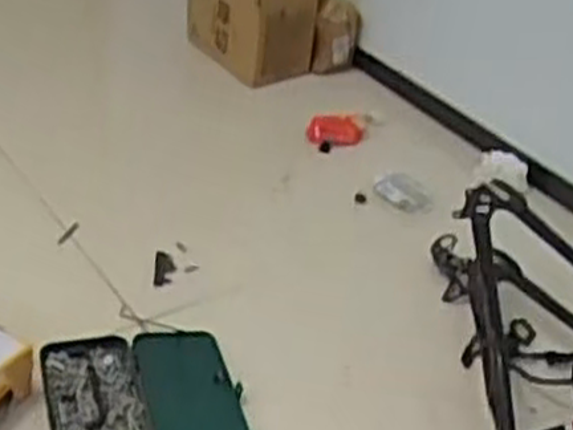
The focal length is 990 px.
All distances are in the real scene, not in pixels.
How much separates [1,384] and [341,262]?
1.911ft

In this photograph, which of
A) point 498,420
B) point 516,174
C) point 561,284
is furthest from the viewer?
point 516,174

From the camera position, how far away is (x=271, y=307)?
1440mm

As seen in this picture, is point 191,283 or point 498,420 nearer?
point 498,420

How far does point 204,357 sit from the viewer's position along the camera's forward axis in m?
1.332

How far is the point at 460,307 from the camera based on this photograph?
149.2 cm

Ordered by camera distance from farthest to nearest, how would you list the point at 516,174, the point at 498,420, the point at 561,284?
1. the point at 516,174
2. the point at 561,284
3. the point at 498,420

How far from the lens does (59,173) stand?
1592 millimetres

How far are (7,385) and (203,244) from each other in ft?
1.374

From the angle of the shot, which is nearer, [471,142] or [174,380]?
[174,380]

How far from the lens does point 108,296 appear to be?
57.55 inches

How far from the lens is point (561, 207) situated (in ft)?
5.482

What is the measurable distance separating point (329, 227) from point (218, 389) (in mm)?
405

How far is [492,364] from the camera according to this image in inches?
49.64

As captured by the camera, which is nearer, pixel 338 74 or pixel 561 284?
pixel 561 284

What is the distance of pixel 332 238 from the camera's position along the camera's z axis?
1577 millimetres

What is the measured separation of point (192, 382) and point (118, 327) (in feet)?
0.500

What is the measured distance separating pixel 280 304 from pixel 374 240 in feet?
0.697

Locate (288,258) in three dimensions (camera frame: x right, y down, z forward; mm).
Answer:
(2, 66, 1524)

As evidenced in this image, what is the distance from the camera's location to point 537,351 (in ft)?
4.683

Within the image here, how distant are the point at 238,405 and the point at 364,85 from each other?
82.5cm

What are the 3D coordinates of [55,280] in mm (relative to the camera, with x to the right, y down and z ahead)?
(-359, 102, 1518)

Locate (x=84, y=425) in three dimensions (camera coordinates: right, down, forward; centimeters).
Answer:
(-24.8, 25.8, 120.8)
